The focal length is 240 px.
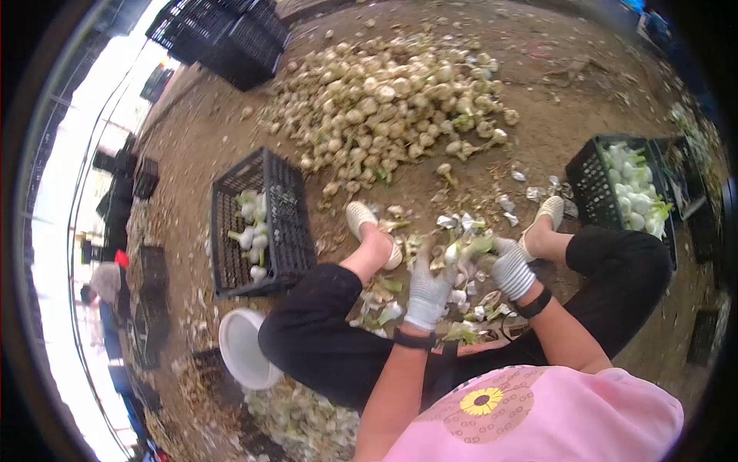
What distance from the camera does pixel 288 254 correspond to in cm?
63.3

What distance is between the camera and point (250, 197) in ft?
2.640

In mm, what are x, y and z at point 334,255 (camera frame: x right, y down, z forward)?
(-145, 61, 759)

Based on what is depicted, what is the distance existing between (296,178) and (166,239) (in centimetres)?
129.6

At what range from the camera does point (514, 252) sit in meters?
0.328

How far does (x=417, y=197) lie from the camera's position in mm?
730

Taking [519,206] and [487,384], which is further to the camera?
[519,206]

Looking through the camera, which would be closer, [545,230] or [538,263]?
[545,230]

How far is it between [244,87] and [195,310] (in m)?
1.387

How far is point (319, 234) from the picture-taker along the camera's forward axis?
78.6 centimetres

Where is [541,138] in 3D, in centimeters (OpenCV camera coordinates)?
(56.5, -34.1, 62.2)

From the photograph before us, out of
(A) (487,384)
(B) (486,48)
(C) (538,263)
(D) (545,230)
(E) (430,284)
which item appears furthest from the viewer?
(B) (486,48)

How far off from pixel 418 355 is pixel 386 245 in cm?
34.5

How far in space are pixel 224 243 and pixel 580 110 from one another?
144.4cm

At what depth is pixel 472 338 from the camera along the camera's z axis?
55.6 centimetres

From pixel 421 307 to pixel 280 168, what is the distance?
0.632 meters

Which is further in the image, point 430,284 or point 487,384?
point 430,284

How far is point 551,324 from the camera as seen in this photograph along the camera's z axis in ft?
0.926

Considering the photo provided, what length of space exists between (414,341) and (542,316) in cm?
21.4

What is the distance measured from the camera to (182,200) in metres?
1.140

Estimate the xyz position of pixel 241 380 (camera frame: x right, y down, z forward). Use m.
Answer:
(-0.438, 0.458, 0.552)

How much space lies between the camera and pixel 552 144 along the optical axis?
1.997 ft

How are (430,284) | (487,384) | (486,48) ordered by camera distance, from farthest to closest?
1. (486,48)
2. (430,284)
3. (487,384)
